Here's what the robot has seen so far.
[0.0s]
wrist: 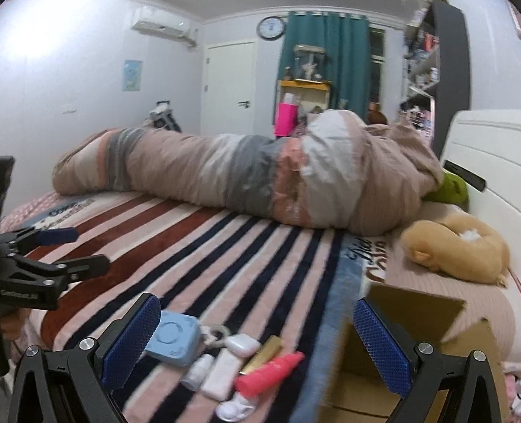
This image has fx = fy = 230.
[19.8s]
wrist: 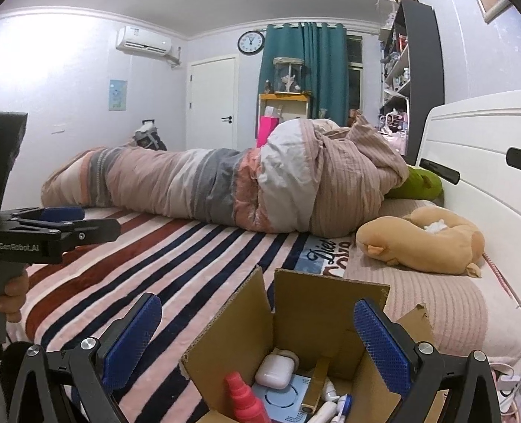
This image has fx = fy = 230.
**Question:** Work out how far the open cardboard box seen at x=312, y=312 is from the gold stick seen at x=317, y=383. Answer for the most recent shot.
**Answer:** 9.5 cm

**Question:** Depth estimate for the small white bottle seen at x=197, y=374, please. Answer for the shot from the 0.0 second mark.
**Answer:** 24.3 cm

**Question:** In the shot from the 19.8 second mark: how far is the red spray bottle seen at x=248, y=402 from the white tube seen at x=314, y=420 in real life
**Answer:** 9.1 cm

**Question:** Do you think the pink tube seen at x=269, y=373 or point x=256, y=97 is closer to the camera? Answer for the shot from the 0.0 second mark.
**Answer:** The pink tube seen at x=269, y=373

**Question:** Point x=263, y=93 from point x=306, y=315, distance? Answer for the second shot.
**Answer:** 304.6 cm

